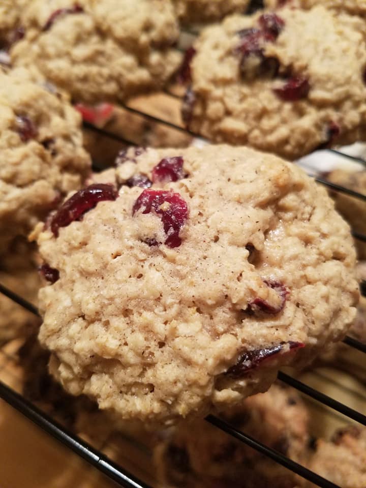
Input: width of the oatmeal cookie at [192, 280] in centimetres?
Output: 6.2 cm
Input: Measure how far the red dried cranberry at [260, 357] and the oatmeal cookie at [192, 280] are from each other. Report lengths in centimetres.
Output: 1.9 cm
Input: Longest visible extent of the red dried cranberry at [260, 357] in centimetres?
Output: 1.5 cm
